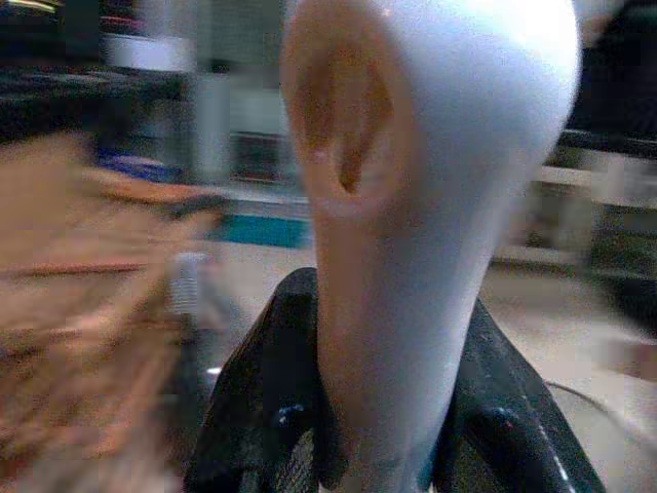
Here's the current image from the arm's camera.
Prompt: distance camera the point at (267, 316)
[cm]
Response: 6.7

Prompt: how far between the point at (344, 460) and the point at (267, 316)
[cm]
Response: 2.5

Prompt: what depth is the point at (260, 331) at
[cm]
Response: 6.4

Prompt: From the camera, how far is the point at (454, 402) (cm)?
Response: 5.8

